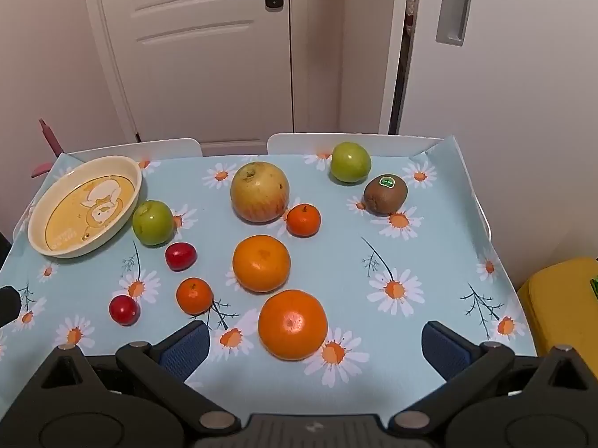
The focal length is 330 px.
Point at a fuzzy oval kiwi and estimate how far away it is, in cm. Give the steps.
Position in the image: (386, 193)
Endpoints: (363, 194), (407, 194)
Apparent size = 407 - 363 = 44 px
Actual size ~ 5.5 cm
Distance = focal length * actual size / apparent size = 330 * 5.5 / 44 = 41.2 cm
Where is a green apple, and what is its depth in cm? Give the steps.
Position in the image: (349, 160)
Endpoints: (349, 182), (353, 142)
Apparent size = sqrt((353 - 349)**2 + (182 - 142)**2) = 40 px
Actual size ~ 5.5 cm
Distance = focal length * actual size / apparent size = 330 * 5.5 / 40 = 45.4 cm
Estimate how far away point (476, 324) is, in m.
0.32
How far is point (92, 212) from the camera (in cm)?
41.1
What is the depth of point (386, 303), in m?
0.34
